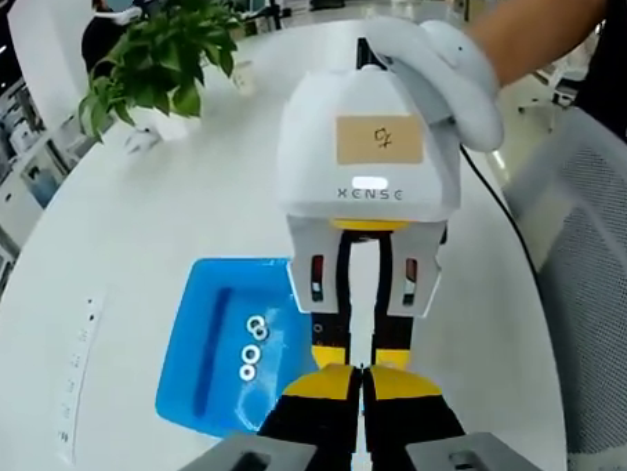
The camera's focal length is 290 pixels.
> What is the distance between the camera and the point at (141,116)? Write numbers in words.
Fifty-six centimetres.
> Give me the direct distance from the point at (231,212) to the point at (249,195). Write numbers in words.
Four centimetres.
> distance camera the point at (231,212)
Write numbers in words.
Forty-one centimetres.
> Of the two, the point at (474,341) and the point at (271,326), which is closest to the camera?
The point at (474,341).
